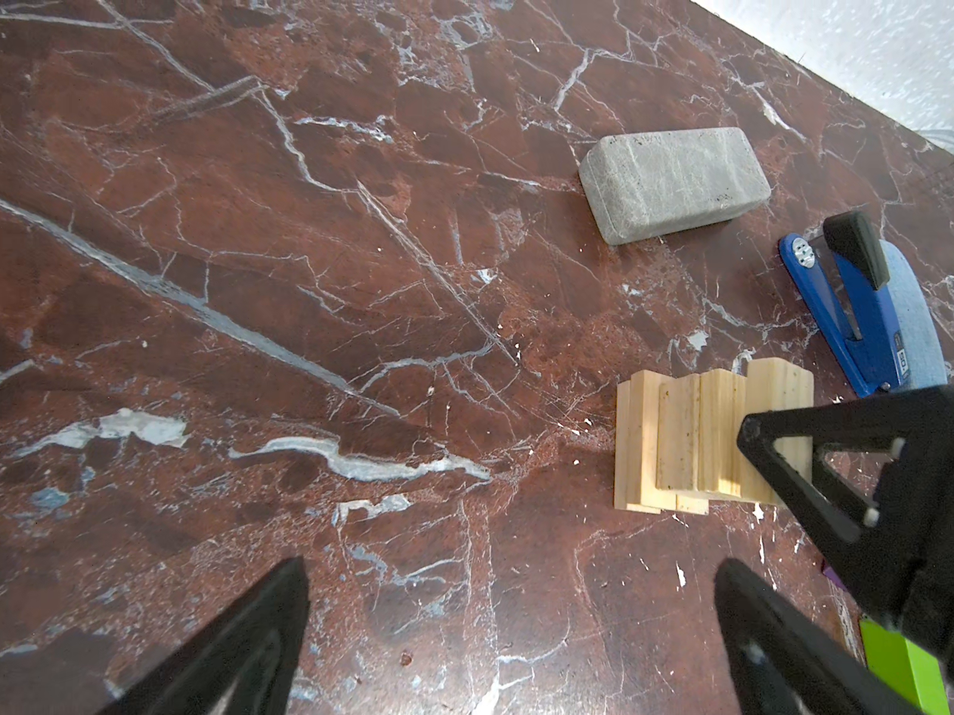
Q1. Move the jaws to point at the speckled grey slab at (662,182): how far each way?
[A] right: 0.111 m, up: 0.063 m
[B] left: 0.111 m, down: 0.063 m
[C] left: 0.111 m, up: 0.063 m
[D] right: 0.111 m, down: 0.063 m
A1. [A] right: 0.111 m, up: 0.063 m

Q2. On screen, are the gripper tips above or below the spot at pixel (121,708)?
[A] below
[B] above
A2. [B] above

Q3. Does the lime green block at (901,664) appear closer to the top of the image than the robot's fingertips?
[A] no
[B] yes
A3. [A] no

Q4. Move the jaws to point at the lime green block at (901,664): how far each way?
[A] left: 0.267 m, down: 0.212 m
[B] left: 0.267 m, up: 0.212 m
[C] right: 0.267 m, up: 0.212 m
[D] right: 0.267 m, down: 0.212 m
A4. [D] right: 0.267 m, down: 0.212 m

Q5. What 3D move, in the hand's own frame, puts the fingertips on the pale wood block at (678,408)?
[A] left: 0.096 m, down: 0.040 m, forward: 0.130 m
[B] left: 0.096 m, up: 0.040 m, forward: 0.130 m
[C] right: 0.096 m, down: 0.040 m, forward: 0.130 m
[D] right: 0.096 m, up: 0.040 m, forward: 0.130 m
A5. [C] right: 0.096 m, down: 0.040 m, forward: 0.130 m

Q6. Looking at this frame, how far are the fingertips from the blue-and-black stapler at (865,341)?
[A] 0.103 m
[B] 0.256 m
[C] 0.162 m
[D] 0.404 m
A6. [D] 0.404 m

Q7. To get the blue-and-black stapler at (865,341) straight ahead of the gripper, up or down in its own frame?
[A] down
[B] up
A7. [A] down

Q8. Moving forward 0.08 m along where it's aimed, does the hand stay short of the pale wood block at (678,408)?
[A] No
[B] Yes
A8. [B] Yes

